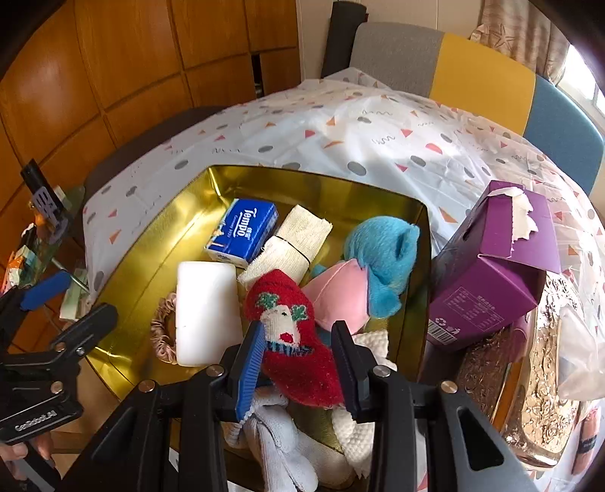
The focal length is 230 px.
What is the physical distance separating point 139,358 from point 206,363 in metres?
0.096

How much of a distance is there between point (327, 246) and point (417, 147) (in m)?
0.315

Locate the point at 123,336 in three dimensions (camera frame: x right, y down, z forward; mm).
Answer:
(-193, 80, 196)

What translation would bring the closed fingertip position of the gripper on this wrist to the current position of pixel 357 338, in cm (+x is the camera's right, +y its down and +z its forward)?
(3.9, 1.4, 1.8)

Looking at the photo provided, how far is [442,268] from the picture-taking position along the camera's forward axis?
0.546 ft

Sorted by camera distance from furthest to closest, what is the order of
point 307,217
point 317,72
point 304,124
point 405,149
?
point 317,72
point 304,124
point 405,149
point 307,217

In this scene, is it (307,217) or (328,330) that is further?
(307,217)

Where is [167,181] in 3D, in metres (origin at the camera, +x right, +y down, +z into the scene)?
(-0.244, -0.155, 0.369)

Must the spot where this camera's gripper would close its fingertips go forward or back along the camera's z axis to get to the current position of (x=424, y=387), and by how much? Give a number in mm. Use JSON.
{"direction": "back", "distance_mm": 61}

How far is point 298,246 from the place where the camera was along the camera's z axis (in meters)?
0.219

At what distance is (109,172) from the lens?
0.473 metres

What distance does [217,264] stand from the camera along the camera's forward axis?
8.39 inches

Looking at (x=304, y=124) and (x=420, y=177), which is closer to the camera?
(x=420, y=177)

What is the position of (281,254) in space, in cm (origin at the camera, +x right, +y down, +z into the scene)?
(-1.5, -0.8, 21.0)

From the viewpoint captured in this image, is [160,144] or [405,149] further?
[160,144]

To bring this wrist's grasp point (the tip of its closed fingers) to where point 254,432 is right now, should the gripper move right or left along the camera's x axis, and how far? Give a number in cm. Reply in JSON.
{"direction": "left", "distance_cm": 2.8}

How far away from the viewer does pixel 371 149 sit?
0.343m

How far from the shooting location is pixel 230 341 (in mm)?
175

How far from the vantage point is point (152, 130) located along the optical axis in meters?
0.627

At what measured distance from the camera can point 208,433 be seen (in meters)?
0.048

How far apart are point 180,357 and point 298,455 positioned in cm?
11.5

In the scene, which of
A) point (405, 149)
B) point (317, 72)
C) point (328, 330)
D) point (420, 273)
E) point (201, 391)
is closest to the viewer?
point (201, 391)

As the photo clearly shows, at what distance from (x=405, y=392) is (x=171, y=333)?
0.696 ft

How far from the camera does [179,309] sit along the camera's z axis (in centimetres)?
17.7

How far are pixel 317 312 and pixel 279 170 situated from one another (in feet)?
0.574

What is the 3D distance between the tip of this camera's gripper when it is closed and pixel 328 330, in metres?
0.038

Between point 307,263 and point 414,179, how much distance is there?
0.239 m
